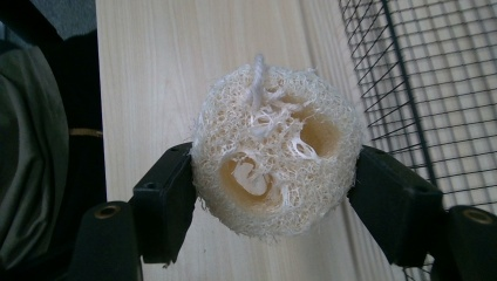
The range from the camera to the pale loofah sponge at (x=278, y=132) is 0.071 m.
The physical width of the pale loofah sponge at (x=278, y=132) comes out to 0.050 m.
